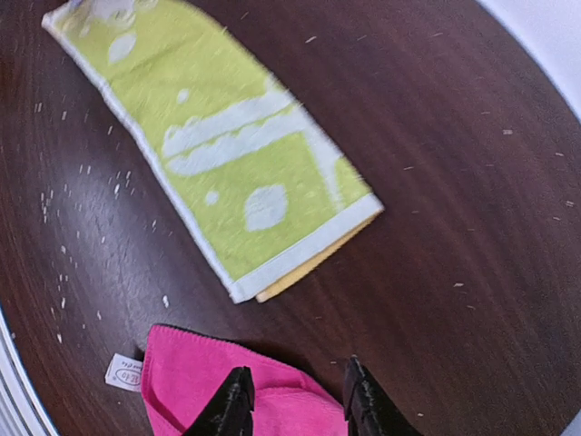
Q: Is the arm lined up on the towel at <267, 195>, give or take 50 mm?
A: yes
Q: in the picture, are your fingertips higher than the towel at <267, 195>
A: no
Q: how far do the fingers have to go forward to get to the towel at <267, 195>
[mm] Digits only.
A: 157
